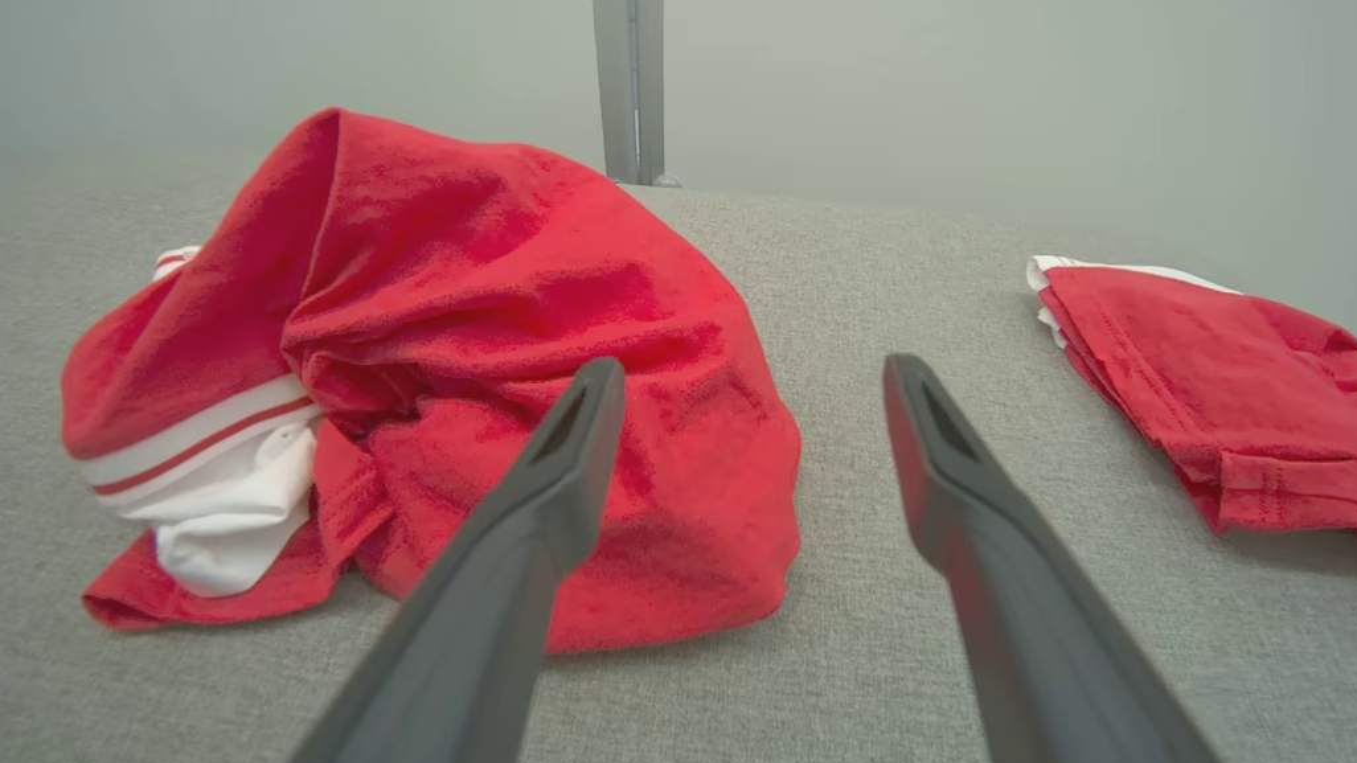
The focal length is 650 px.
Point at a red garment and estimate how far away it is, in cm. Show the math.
Location: (427, 267)
Endpoints: (68, 361), (779, 398)
Apparent size = sqrt((779 - 68)**2 + (398 - 361)**2) = 712 px
Physical size ~ 20.2 cm
Distance from the camera = focal length * physical size / apparent size = 650 * 20.2 / 712 = 18.4 cm
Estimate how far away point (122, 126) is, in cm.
75.8
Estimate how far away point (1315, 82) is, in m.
0.619
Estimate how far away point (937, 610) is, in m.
0.205
